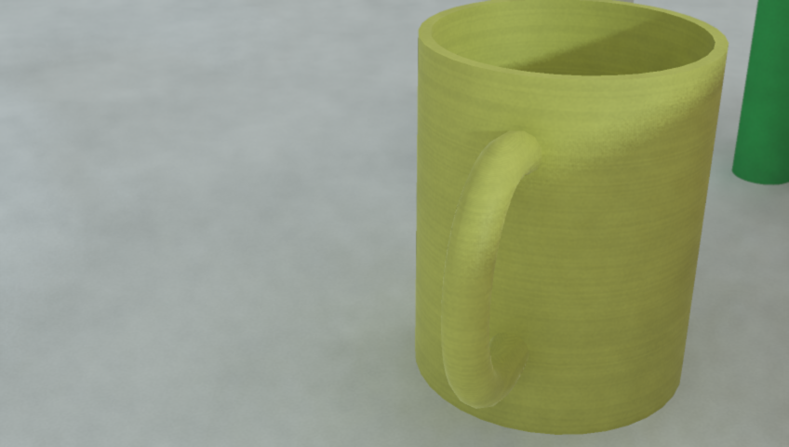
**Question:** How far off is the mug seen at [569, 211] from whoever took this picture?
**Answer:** 22.7 centimetres

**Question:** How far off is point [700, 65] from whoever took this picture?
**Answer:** 22.2 centimetres

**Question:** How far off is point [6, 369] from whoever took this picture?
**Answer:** 27.8 centimetres

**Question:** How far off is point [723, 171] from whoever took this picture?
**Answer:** 40.1 centimetres

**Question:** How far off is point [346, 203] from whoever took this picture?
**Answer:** 37.5 centimetres

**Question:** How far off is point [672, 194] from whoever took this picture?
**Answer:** 23.1 centimetres

